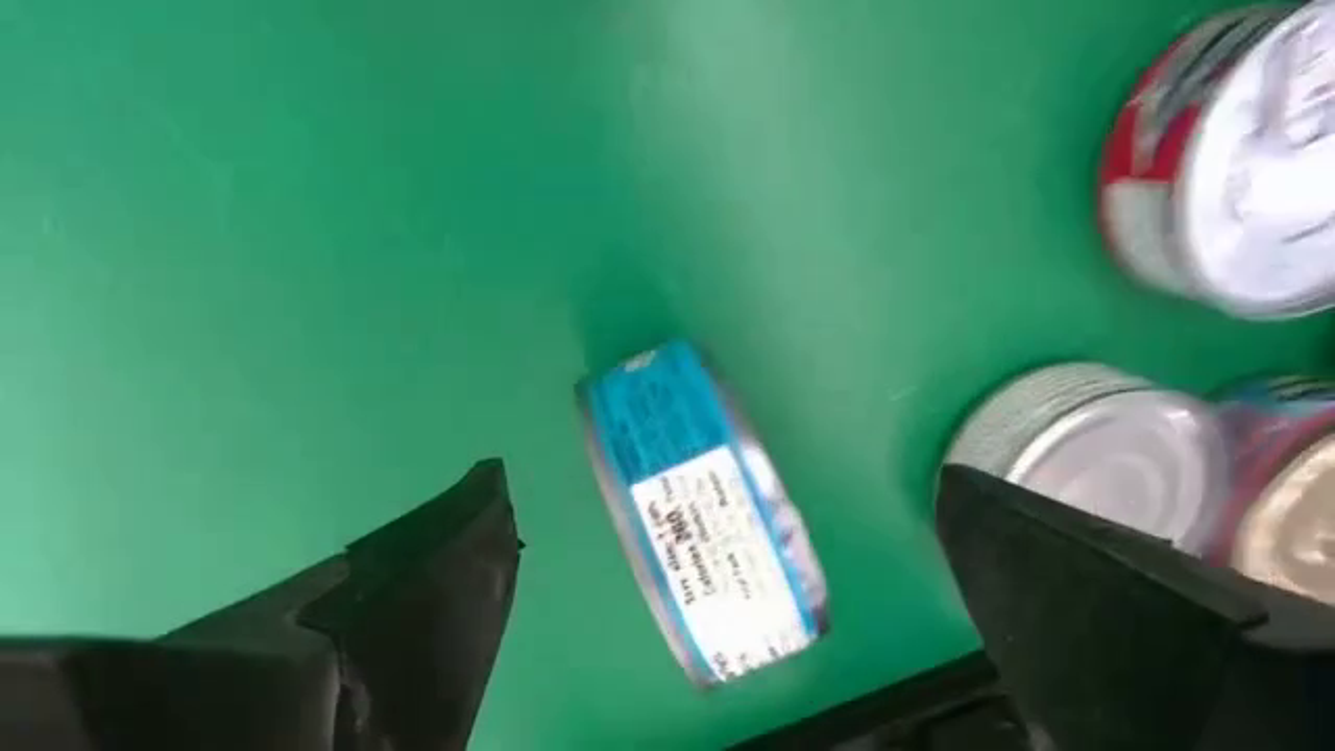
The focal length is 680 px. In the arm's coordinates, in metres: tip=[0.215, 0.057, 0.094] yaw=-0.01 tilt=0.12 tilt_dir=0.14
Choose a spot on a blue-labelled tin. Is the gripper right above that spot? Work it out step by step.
Blue-labelled tin: at (699, 545)
Where the gripper would land: (699, 397)
Offset right in the picture ≈ -0.003 m
Offset up in the picture ≈ -0.025 m
Picture right, in the arm's axes = (cos(yaw), sin(yaw)) = (cos(-0.01), sin(-0.01)) = (1.000, -0.010)
Picture up, in the arm's axes = (-sin(yaw), cos(yaw)) = (0.010, 1.000)
Move = offset right * picture right + offset up * picture up = -0.003 * (1.000, -0.010) + (-0.025) * (0.010, 1.000) = (-0.003, -0.025) m
Goal = tip + move = (0.215, 0.057) + (-0.003, -0.025) = (0.212, 0.032) m
Distance to move = sqrt((-0.003)^2 + (-0.025)^2) = 0.025 m
Lined up (within 0.02 m)? 0.025 >= 0.02, so no
